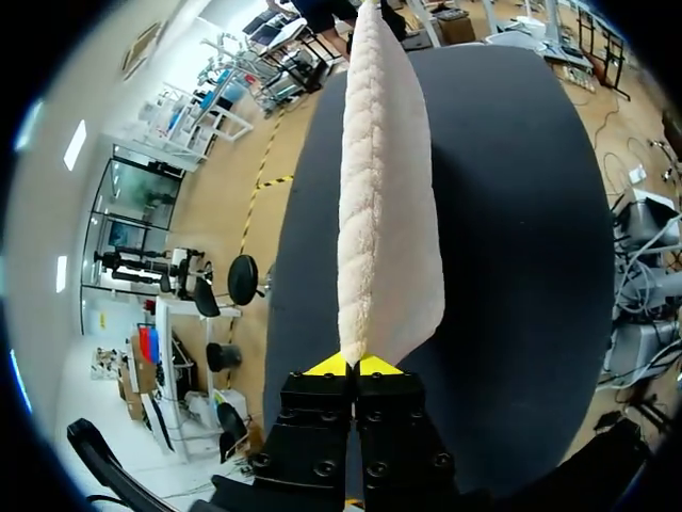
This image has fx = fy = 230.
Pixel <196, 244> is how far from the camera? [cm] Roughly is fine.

I'd estimate 258 cm.

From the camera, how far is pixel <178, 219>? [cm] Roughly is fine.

Maybe 334 cm.

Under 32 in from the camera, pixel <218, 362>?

no

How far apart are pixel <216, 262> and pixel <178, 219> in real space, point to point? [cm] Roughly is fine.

Around 234 cm, point to point.

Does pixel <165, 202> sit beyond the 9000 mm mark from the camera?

no

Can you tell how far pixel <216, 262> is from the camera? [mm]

2145 mm, roughly.

